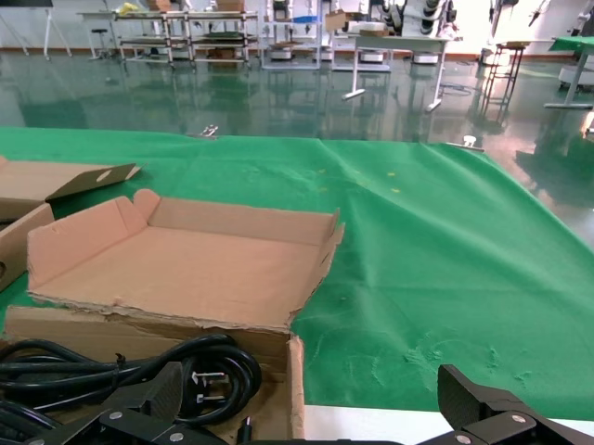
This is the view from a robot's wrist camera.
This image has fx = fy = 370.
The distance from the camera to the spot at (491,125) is 2.92 metres.
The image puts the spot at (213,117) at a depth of 3.22 metres.
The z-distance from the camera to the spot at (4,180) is 0.55 metres.
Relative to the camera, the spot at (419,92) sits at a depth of 3.68 metres.
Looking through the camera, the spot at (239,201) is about 0.51 metres away.
